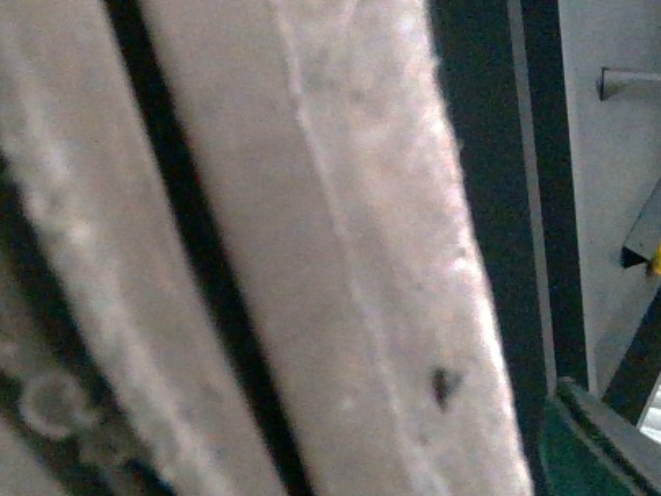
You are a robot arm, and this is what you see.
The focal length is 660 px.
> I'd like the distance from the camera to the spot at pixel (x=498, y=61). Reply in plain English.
That's 58.8 cm.
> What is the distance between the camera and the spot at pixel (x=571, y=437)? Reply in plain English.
It's about 9.1 cm away.
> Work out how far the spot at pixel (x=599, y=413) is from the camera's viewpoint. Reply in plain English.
Looks like 8.8 cm.
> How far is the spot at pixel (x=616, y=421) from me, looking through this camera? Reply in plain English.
Somewhere near 8.6 cm.
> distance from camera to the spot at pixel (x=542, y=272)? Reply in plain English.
It's roughly 68.4 cm from the lens.
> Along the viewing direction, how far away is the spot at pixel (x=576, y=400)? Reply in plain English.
Its depth is about 9.2 cm.
